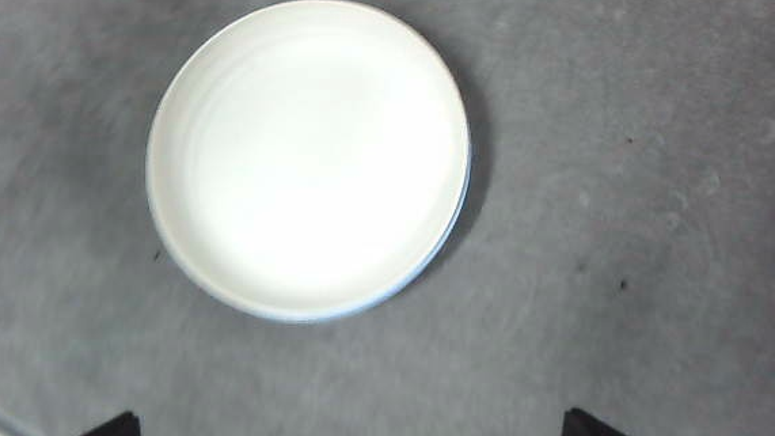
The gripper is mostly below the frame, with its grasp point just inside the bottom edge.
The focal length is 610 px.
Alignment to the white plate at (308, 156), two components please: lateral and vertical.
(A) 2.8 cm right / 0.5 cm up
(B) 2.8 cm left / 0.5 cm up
B
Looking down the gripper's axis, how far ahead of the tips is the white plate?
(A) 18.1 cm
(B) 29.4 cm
B
